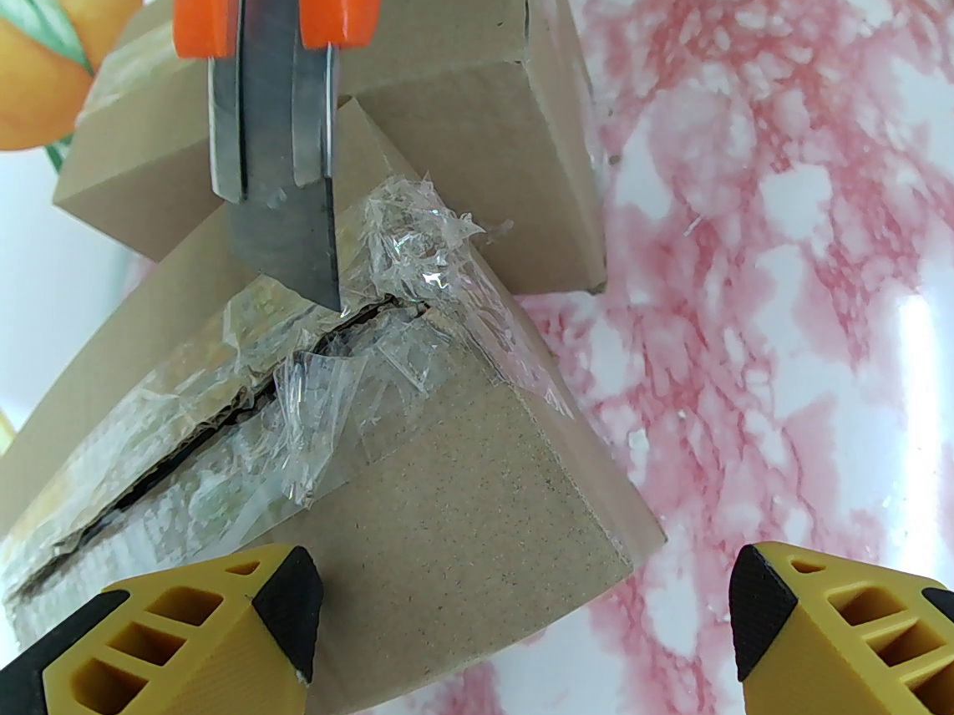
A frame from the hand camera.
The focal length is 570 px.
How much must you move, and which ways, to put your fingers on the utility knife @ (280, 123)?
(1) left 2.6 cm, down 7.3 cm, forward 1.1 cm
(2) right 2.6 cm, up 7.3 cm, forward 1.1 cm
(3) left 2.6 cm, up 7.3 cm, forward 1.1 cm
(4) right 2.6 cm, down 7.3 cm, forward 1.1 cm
(3) left 2.6 cm, up 7.3 cm, forward 1.1 cm
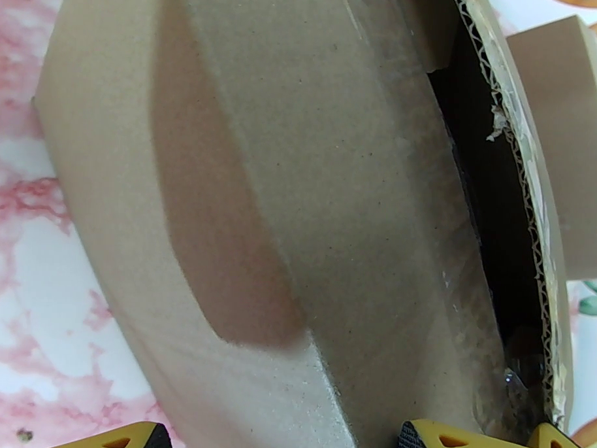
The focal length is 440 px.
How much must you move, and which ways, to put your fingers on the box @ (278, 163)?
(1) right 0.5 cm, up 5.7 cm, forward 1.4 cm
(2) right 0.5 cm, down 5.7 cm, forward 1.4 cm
(1) right 0.5 cm, up 5.7 cm, forward 1.4 cm
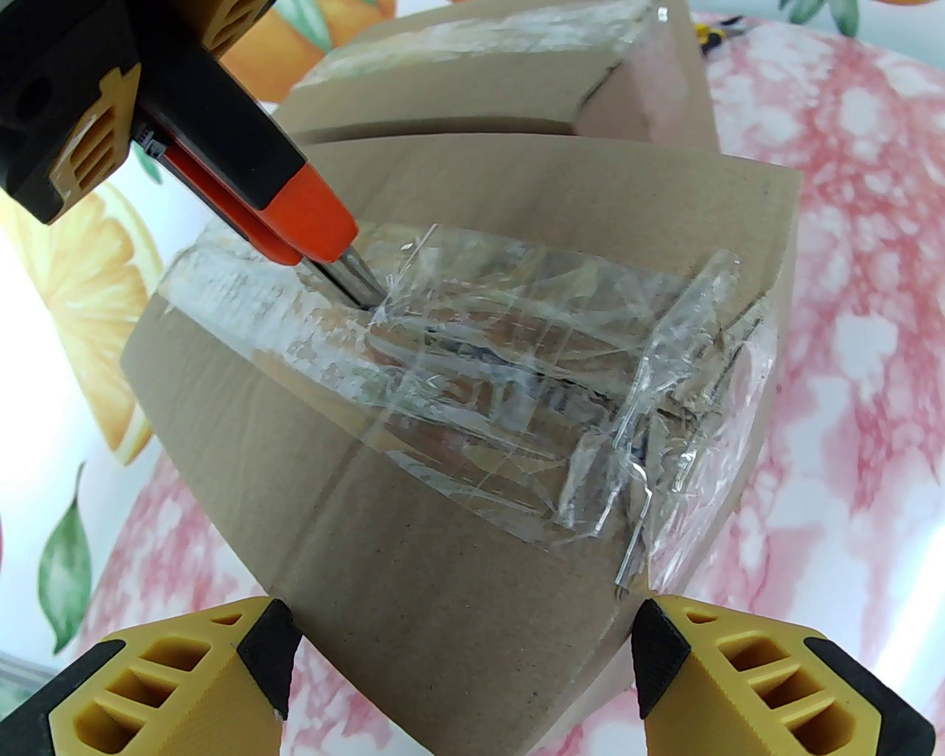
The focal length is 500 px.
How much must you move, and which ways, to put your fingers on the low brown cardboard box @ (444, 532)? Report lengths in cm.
right 0.2 cm, up 2.0 cm, forward 0.3 cm
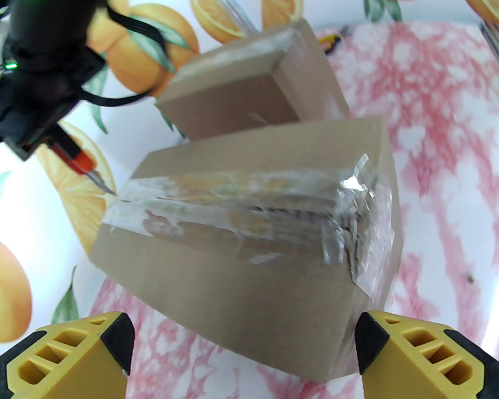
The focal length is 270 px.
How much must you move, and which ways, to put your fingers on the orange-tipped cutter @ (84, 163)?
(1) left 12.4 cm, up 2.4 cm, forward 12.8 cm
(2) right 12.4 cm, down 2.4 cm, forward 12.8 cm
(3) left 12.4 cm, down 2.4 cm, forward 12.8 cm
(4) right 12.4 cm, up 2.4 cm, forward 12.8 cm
(1) left 12.4 cm, up 2.4 cm, forward 12.8 cm
